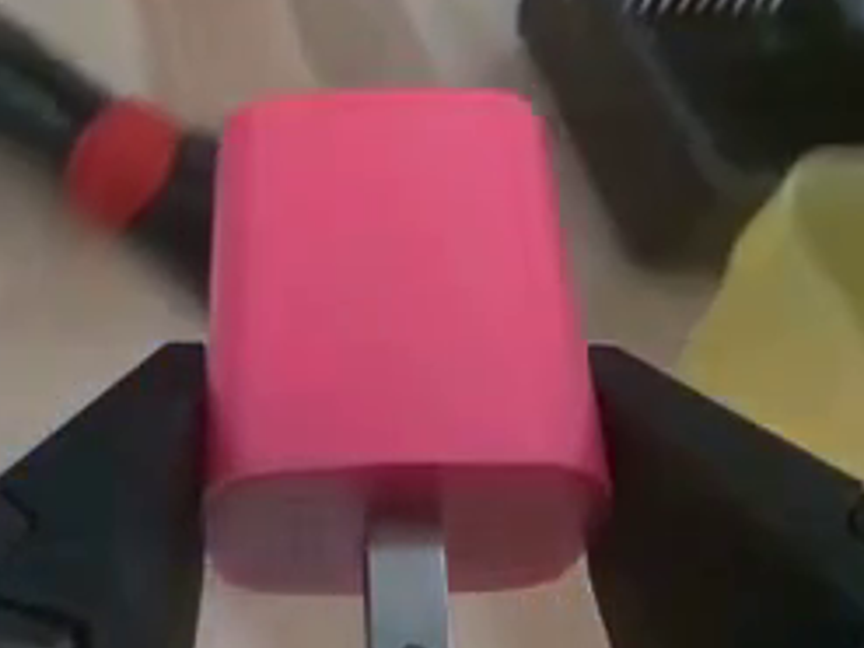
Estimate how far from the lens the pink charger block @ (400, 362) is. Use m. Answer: 0.090
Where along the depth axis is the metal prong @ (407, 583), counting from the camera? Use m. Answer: 0.089
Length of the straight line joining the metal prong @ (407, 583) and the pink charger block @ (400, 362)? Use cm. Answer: 1.7
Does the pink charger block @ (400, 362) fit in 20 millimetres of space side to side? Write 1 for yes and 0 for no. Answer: 0
